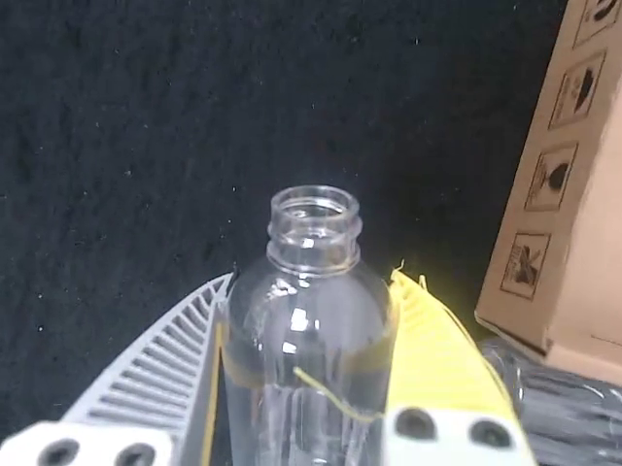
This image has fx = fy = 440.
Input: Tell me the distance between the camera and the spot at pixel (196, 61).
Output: 18.0 centimetres
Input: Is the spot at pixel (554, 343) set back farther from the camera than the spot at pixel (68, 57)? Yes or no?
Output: no
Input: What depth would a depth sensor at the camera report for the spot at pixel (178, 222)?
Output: 17.9 centimetres
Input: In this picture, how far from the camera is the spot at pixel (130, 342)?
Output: 17.8 centimetres
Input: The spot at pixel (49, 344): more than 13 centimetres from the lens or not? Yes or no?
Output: yes
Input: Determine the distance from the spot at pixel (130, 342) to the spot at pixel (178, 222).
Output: 5.2 centimetres
